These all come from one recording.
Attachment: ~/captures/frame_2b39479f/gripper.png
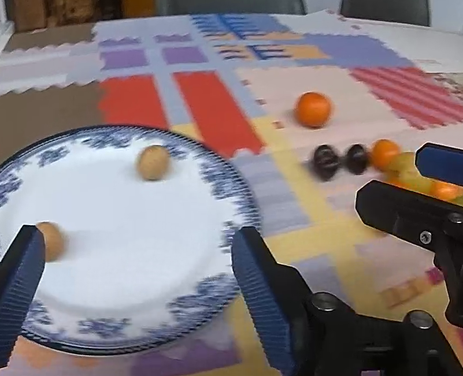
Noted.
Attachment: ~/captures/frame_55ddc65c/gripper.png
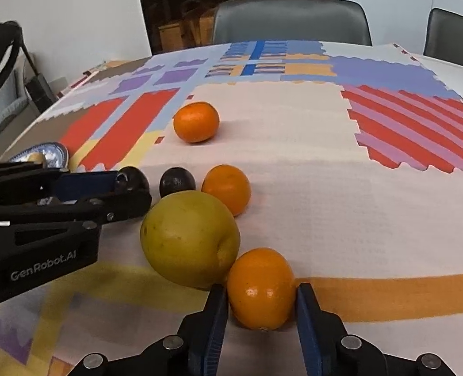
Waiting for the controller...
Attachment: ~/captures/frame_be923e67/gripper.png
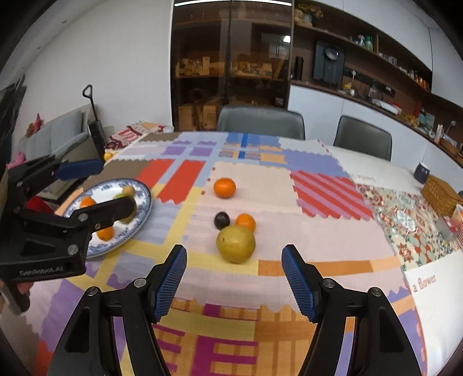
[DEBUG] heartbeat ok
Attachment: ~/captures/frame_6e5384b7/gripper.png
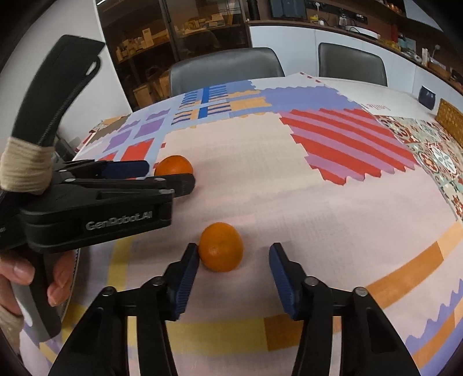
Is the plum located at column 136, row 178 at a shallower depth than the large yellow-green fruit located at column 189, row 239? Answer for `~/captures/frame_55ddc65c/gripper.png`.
no
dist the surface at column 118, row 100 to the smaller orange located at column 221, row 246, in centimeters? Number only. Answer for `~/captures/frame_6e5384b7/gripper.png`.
164.7
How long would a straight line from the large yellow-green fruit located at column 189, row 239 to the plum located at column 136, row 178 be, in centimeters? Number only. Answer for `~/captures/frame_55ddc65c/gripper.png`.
8.7
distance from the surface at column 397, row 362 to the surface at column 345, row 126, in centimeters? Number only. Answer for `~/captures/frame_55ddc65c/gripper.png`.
21.9
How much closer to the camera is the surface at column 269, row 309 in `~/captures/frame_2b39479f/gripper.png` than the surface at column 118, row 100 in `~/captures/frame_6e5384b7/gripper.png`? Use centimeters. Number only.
101.8
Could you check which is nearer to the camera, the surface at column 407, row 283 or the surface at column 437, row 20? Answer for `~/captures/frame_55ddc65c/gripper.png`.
surface at column 407, row 283
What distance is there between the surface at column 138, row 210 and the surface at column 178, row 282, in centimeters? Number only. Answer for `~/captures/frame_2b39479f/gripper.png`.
7.1
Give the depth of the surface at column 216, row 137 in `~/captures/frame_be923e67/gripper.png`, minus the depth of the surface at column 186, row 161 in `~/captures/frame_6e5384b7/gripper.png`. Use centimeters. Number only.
44.9
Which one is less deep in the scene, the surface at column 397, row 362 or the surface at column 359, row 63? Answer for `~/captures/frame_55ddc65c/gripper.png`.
surface at column 397, row 362
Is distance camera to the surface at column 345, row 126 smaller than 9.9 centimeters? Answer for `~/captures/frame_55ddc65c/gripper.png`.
no
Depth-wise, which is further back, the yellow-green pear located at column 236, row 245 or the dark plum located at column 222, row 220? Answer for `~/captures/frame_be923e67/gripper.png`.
dark plum
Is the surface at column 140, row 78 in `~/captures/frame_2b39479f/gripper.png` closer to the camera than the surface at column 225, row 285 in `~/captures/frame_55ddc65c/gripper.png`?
no
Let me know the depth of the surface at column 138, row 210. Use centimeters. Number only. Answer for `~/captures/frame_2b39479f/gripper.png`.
26.1
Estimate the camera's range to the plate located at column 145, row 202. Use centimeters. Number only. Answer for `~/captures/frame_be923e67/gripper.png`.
29.5
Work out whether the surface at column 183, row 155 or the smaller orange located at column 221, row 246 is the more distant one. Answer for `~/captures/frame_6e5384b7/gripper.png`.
surface at column 183, row 155
